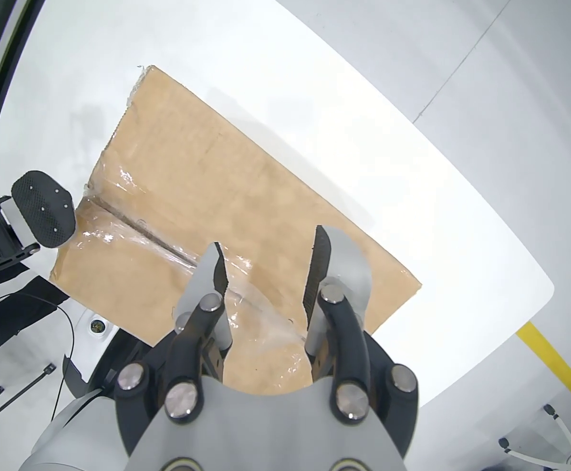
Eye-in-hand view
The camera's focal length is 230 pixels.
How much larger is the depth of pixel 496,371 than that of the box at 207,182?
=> Around 38.5 inches.
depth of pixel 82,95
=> Around 12.3 inches.
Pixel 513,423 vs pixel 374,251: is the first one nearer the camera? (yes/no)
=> No.
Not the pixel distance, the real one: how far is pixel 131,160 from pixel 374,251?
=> Around 8.8 inches.
